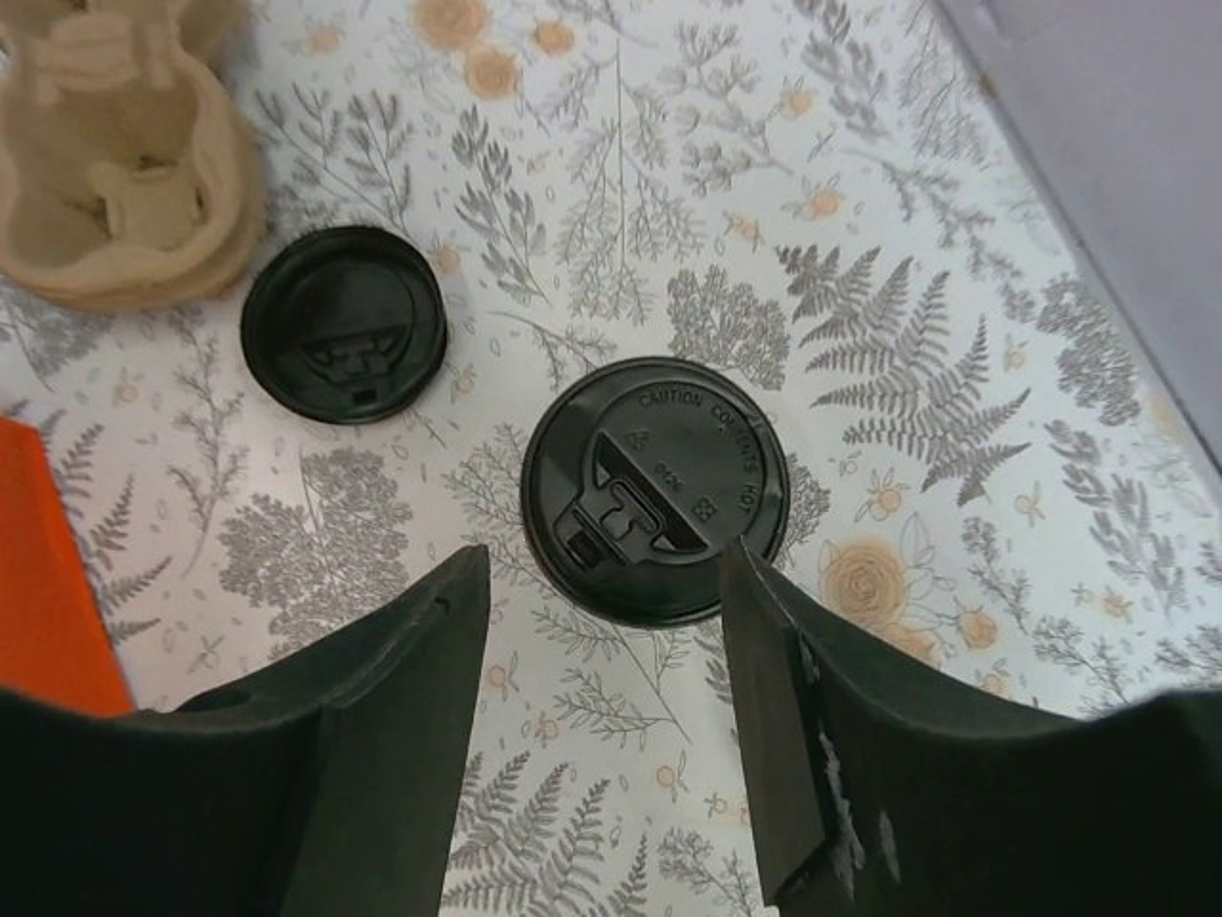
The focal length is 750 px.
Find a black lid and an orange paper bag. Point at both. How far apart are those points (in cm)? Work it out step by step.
Black lid: pixel (655, 463), depth ≈ 24.0 cm
Orange paper bag: pixel (58, 658), depth ≈ 30.6 cm
Difference across the image ≈ 25.6 cm
Depth difference = 30.6 - 24.0 = 6.6 cm
Straight-line distance = sqrt(difference across the image^2 + depth difference^2) = sqrt(25.6^2 + 6.6^2) = 26.4 cm
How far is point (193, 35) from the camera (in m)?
0.327
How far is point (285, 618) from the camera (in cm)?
34.0
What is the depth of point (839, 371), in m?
0.371
